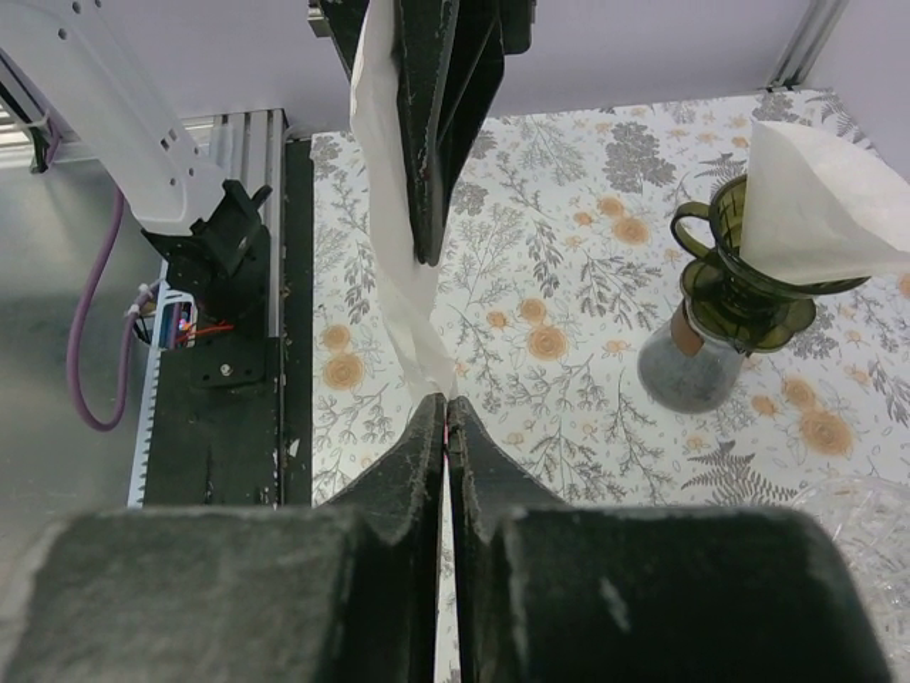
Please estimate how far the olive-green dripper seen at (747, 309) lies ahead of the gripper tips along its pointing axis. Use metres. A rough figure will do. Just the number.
0.19
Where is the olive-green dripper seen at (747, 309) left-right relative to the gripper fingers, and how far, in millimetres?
220 to the right
